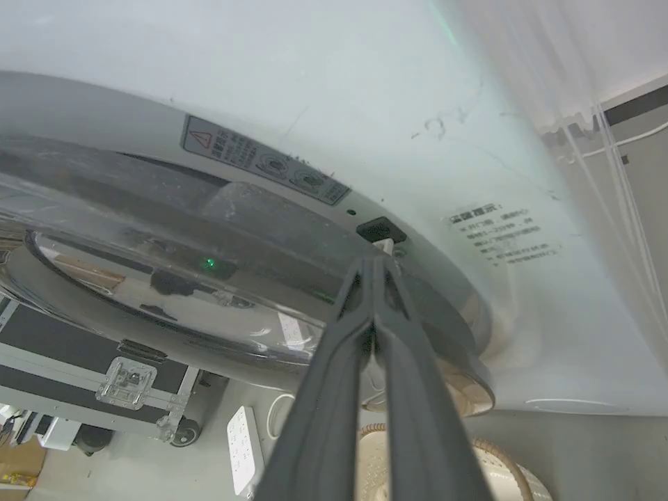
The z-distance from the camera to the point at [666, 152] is 51.3 centimetres.
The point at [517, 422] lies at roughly 51.4 centimetres from the camera.
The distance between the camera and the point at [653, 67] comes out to 49.9 centimetres.
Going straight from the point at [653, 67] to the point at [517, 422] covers 62.8 centimetres.
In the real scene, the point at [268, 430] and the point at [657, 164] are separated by 105.4 centimetres, point to point.
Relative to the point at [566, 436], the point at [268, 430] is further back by 49.1 centimetres.
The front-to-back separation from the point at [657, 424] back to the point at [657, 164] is 13.2 centimetres.
